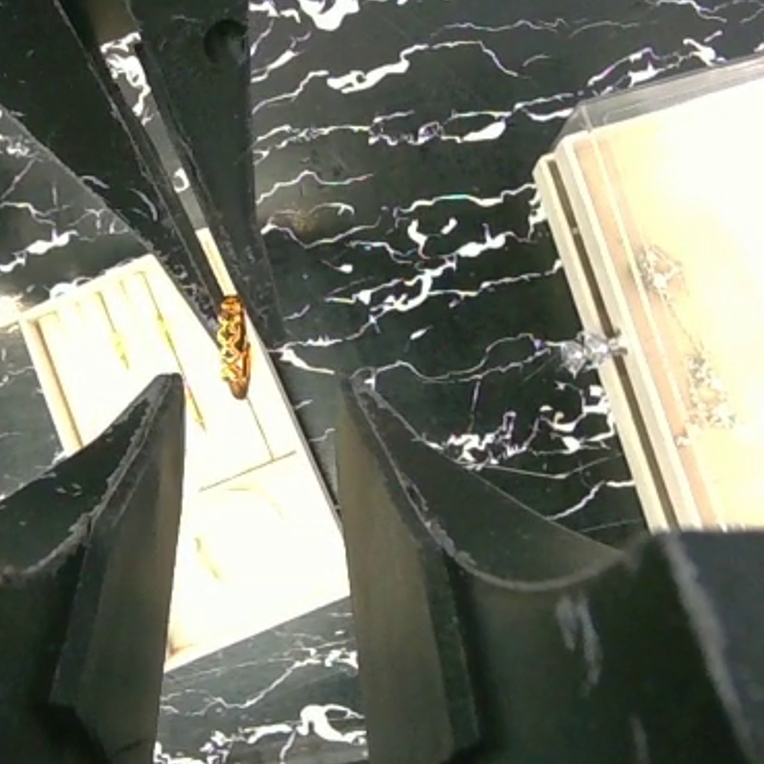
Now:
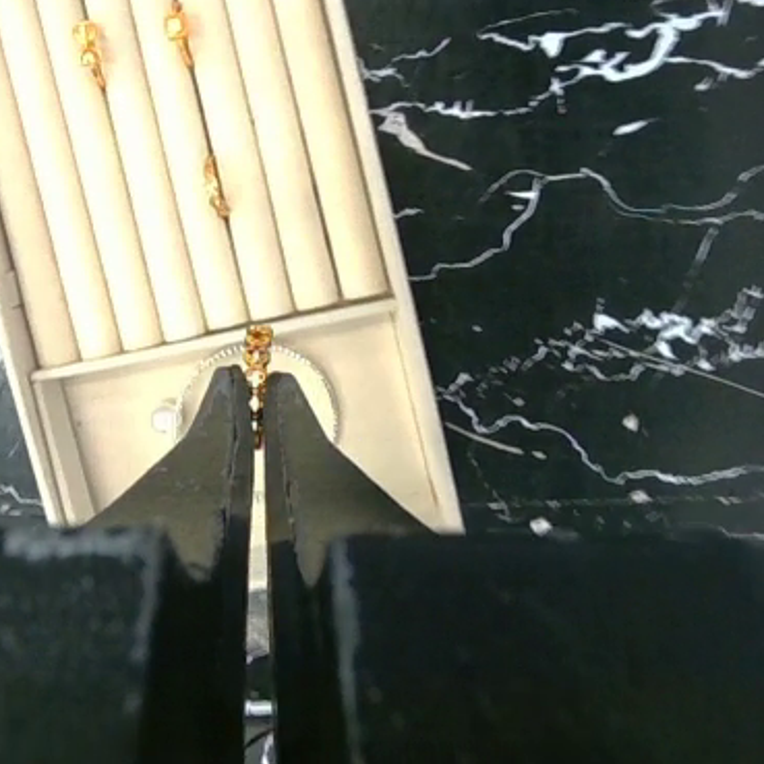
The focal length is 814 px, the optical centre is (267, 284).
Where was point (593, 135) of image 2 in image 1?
[398, 342]
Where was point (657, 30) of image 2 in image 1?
[420, 279]
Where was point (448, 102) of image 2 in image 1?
[315, 338]
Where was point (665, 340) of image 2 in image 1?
[467, 450]
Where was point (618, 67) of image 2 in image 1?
[403, 302]
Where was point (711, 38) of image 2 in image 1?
[450, 278]
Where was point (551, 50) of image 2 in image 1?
[365, 300]
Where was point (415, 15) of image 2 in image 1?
[289, 295]
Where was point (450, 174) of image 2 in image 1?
[324, 378]
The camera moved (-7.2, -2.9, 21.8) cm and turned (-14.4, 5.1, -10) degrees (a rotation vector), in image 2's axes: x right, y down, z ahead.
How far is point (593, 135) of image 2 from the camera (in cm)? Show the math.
Same point in image 1: (398, 342)
Lens distortion: small
With the camera's turn undone = (398, 342) rotated by (14.4, -5.1, 10) degrees = (331, 153)
Parallax in x = 331 − 593 = -262 px
Pixels from centre = 331 − 267 = 64 px
Depth = (focal length × move right − pixels from centre × move ahead) ÷ parallax = (814 × (-7.2) − 64 × 21.8) ÷ (-262) = (-5860.8 − 1395.2) ÷ (-262) = -7256 ÷ (-262) = 27.7 cm
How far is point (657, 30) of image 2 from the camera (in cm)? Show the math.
Same point in image 1: (420, 279)
Lens distortion: small
With the camera's turn undone = (420, 279) rotated by (14.4, -5.1, 10) degrees = (366, 93)
Parallax in x = 366 − 657 = -291 px
Pixels from centre = 366 − 267 = 99 px
Depth = (focal length × move right − pixels from centre × move ahead) ÷ parallax = (814 × (-7.2) − 99 × 21.8) ÷ (-291) = (-5860.8 − 2158.2) ÷ (-291) = -8019 ÷ (-291) = 27.6 cm
